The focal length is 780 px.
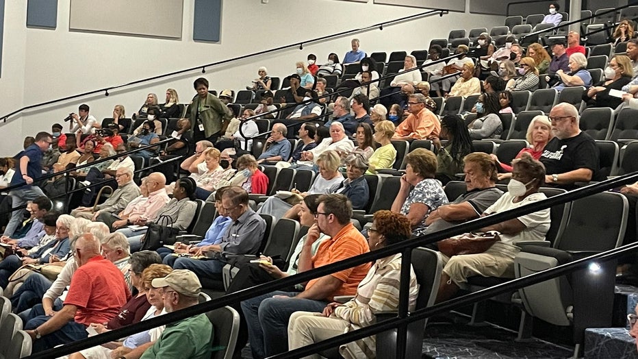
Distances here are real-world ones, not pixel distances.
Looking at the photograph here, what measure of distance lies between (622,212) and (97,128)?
9246mm

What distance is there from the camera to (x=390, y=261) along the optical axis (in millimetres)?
3225

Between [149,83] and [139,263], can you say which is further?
[149,83]

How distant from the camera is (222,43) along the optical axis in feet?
45.3

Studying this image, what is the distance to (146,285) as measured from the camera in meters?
3.77

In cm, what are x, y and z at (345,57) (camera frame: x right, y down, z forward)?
(45, -209, 1341)

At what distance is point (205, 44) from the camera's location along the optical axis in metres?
13.7

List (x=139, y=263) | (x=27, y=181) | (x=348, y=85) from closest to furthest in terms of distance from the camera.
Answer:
(x=139, y=263)
(x=27, y=181)
(x=348, y=85)

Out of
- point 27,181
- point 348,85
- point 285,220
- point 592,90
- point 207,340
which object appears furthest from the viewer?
point 348,85

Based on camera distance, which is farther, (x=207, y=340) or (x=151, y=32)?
(x=151, y=32)

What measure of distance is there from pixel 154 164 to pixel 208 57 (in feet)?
17.4

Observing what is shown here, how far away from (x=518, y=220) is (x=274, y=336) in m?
1.24

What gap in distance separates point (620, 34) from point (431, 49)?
2702 millimetres

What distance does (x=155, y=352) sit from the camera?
327 centimetres

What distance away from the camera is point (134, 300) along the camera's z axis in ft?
13.1

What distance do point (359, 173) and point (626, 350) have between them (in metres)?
2.94

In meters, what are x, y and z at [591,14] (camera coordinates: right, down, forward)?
(4.02, -2.43, 11.53)

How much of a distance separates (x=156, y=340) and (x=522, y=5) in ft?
45.7

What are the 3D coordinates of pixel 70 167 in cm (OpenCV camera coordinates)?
(-295, -14, 925)

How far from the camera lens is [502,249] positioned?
11.7 feet

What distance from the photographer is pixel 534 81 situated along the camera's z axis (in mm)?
8031

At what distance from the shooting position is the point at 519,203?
3.78 meters

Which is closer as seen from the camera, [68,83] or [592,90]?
[592,90]
